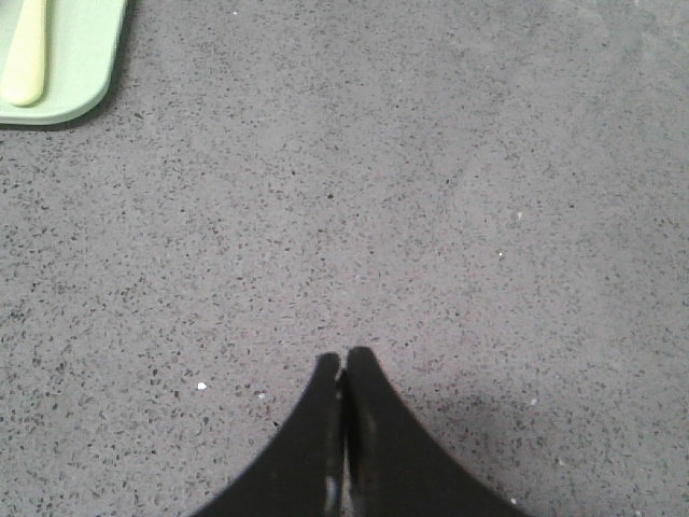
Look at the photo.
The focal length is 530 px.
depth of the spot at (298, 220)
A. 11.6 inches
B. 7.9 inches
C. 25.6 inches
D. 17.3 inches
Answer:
A.
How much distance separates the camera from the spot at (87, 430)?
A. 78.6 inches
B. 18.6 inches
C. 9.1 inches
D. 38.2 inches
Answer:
C.
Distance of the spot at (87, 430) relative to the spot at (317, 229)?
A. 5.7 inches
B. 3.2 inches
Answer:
A.
